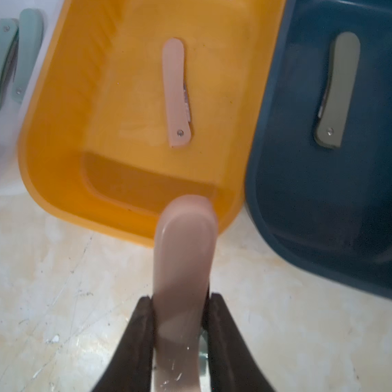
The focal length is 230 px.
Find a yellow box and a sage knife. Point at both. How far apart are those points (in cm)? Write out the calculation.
Yellow box: at (61, 130), depth: about 19.9 cm
Sage knife: at (335, 92), depth: about 20.8 cm
Offset across the image: about 24.6 cm
Depth offset = 20.8 - 19.9 = 0.9 cm
Straight-line distance = sqrt(offset across the image^2 + depth offset^2) = sqrt(24.6^2 + 0.9^2) = 24.6 cm
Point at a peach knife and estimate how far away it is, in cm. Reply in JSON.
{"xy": [185, 251], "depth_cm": 8.8}
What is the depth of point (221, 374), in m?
0.064
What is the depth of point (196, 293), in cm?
8.9
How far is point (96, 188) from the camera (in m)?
0.224
